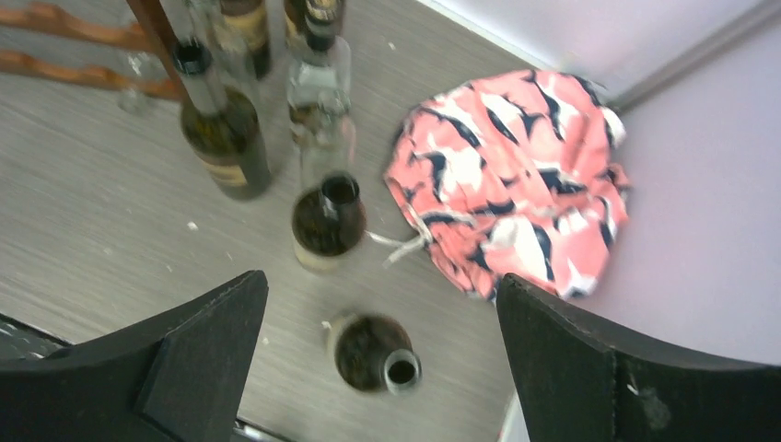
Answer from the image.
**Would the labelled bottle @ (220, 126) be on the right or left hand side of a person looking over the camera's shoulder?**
left

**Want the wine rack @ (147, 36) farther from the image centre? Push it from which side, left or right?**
right

